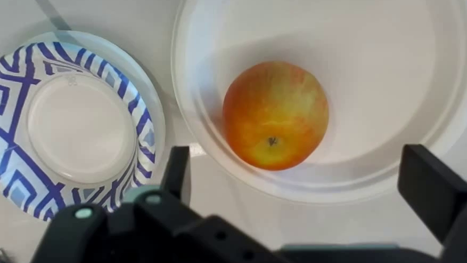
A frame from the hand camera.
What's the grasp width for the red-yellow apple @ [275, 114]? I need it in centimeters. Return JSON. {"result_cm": 7.3}
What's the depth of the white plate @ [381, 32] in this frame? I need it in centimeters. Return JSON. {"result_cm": 28.4}
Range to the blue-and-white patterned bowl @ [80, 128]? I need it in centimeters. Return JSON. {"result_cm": 34.0}
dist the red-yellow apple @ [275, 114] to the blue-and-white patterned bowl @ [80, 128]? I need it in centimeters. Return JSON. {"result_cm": 18.1}
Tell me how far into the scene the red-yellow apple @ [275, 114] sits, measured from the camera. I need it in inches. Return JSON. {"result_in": 9.9}
